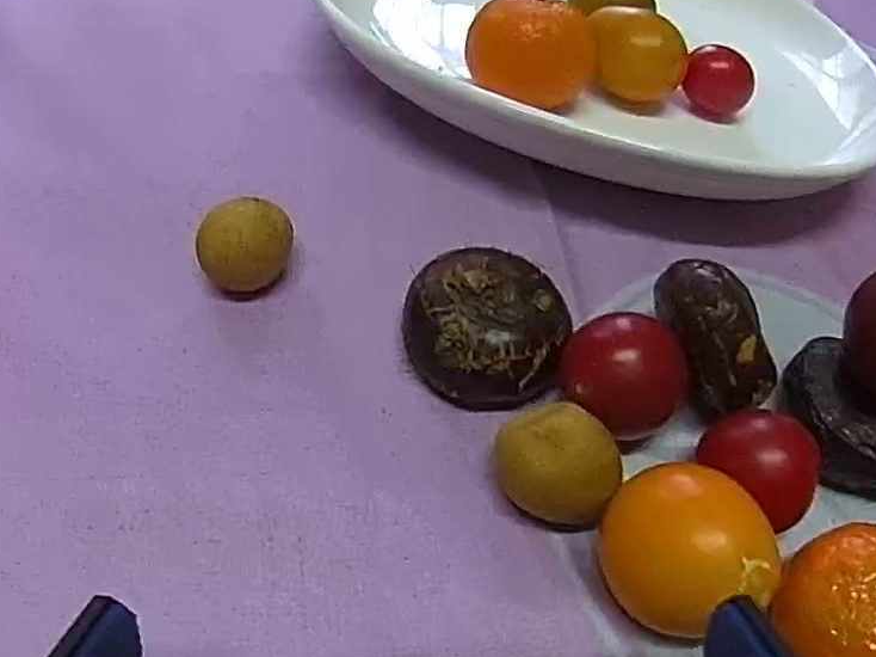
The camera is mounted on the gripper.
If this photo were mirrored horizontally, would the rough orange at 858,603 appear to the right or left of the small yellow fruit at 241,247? left
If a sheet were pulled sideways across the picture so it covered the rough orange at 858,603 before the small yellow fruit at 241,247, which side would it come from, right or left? right
